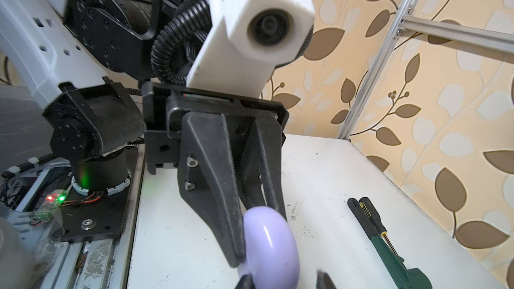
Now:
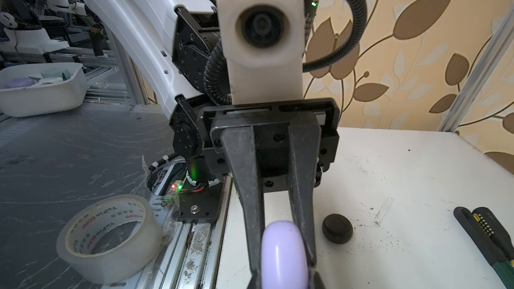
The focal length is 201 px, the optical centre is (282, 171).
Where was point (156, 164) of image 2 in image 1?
[15, 169]
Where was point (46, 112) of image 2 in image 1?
out of view
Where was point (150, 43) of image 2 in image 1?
[9, 4]
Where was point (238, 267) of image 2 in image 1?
[153, 282]
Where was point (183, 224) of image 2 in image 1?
[70, 244]
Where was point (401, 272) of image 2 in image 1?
[311, 256]
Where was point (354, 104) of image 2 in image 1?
hidden
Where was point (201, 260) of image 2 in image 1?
[100, 284]
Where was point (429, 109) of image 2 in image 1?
[330, 120]
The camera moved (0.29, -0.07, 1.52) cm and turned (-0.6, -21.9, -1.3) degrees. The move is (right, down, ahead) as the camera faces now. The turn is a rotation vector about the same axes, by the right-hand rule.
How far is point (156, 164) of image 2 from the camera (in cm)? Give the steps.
Match in image 1: (15, 169)
Lens distortion: small
With the camera's turn undone = (15, 169) rotated by (0.6, 21.9, 1.3) degrees = (161, 164)
Disparity in x = 161 - 156 = 5 px, too small to triangulate
Estimated depth ≈ 40.3 cm
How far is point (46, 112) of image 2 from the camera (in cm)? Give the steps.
Match in image 1: out of view, so can't triangulate
Estimated depth ≈ 52.8 cm
